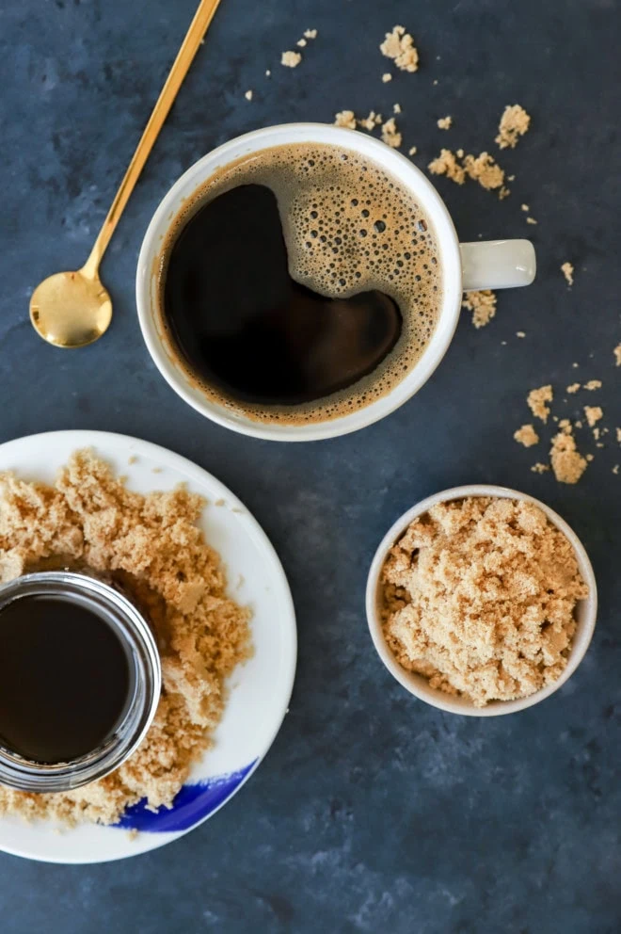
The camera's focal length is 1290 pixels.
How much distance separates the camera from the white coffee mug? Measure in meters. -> ~0.360 m.
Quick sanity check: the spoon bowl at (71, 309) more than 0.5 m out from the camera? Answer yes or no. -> No.
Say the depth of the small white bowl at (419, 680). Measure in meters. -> ~0.389 m.
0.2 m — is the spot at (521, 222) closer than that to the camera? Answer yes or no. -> No.
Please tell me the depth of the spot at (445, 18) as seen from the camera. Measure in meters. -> ~0.399 m.
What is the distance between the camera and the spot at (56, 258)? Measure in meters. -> ~0.401 m.
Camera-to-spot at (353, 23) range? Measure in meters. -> ~0.397 m.
